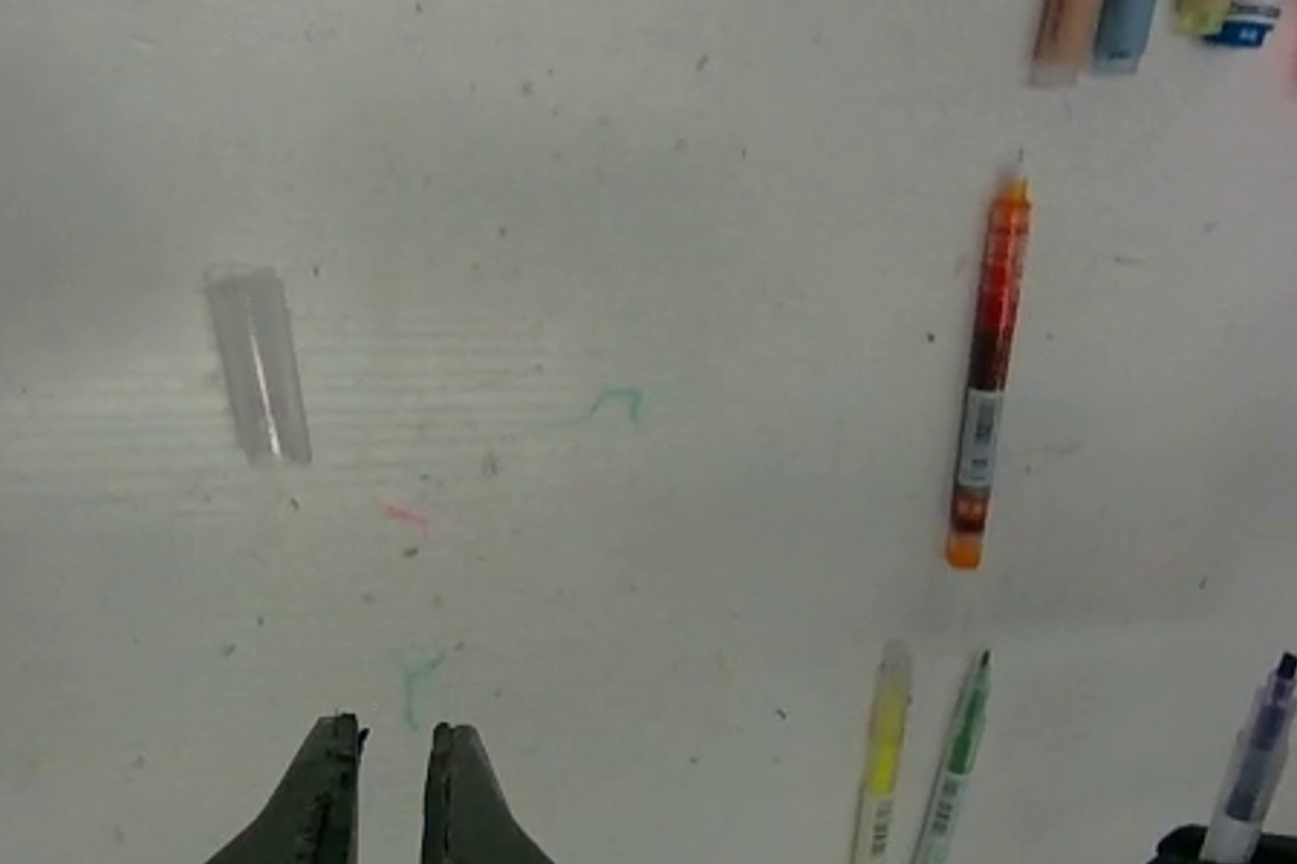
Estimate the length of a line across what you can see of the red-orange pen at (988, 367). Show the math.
Physical size ≈ 11.6 cm
Edges: (961, 568), (1015, 176)
Size in the image = √((1015 − 961)² + (568 − 176)²) = 396 px
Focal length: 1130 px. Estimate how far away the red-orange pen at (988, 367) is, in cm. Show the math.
Depth = focal length × physical size ÷ size in the image = 1130 × 11.6 ÷ 396 = 33.1 cm
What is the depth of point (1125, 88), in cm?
30.5
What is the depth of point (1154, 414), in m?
0.361
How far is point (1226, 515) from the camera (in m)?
0.395
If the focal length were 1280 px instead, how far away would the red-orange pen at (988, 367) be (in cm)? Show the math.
Depth = focal length × physical size ÷ size in the image = 1280 × 11.6 ÷ 396 = 37.5 cm
